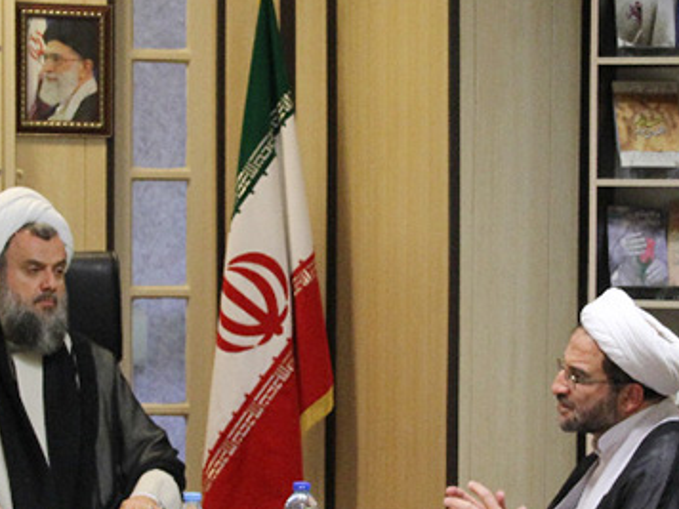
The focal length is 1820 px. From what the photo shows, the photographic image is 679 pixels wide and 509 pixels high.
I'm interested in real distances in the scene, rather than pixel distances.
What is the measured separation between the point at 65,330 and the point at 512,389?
5.16 ft

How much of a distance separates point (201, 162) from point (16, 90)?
706mm

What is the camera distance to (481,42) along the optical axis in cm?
591

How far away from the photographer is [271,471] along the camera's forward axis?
620 cm

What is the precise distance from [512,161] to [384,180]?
0.59 meters

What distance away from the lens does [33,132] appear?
250 inches

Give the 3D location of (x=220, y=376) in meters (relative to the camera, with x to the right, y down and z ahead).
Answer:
(-0.41, 0.42, 6.20)

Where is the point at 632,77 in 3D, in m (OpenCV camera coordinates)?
(0.94, -0.57, 5.88)

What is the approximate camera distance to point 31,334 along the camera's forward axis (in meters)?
5.09

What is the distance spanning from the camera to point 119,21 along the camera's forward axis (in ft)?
21.3

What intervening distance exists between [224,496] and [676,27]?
7.09ft

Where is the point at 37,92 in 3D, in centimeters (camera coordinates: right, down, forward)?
(-105, -56, 635)

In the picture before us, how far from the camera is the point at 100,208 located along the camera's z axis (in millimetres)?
6429

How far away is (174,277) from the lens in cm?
658

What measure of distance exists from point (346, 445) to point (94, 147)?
4.61 ft

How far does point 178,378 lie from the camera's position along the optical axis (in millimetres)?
6597

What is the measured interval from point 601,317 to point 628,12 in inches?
73.1

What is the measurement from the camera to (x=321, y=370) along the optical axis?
6288 millimetres
